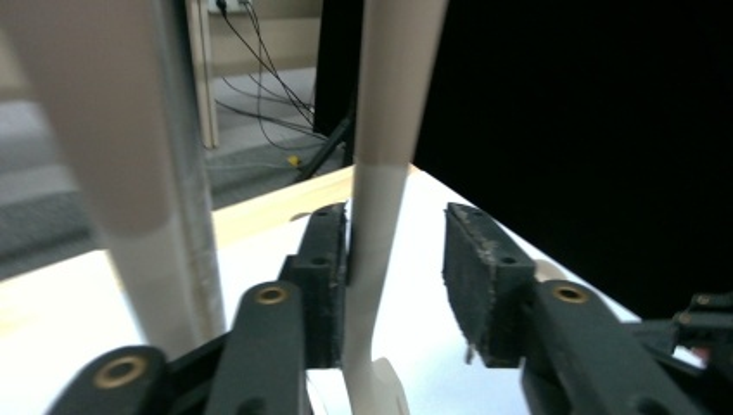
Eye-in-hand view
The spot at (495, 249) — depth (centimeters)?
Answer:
8.4 cm
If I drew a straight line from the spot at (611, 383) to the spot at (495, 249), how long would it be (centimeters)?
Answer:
3.5 cm
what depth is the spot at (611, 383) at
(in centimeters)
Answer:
5.3 cm
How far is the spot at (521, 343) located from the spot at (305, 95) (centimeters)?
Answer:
200.6 cm
